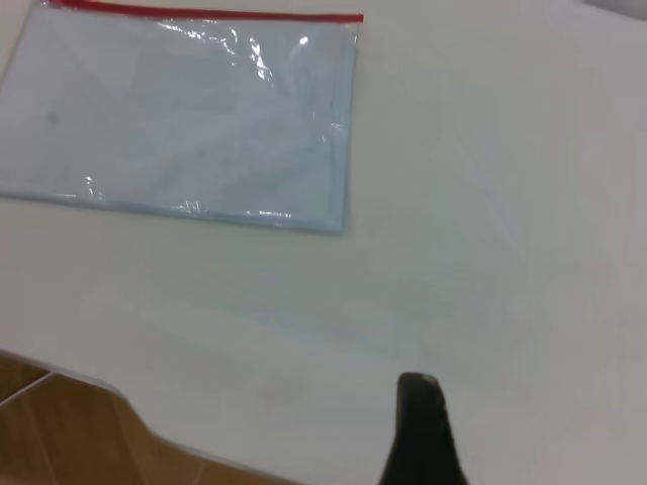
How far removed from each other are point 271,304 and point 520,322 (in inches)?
7.91

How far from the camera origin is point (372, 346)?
479mm

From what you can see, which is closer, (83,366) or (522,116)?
(83,366)

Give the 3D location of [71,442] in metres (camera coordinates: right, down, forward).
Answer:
(-0.459, 0.363, 1.156)

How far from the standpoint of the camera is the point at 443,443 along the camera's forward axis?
0.098 meters

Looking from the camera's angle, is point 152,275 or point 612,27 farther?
point 612,27

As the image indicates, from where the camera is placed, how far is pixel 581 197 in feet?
1.833

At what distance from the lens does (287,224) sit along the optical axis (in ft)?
1.708

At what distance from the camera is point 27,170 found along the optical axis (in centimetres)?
52.4

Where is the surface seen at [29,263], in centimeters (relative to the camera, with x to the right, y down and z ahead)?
(-22.6, 1.2, 48.7)

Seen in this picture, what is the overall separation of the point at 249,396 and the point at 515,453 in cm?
19.8

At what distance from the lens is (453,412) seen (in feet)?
1.515

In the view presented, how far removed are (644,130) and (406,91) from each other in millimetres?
233

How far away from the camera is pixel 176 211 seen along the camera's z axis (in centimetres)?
51.6

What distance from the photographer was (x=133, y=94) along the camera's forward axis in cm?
56.7

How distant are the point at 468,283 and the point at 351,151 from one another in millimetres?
159

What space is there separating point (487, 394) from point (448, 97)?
28.6 centimetres

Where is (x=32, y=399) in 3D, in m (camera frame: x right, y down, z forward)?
(-0.544, 0.291, 1.185)

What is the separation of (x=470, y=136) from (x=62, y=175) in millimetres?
365

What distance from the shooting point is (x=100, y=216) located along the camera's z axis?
0.510 m
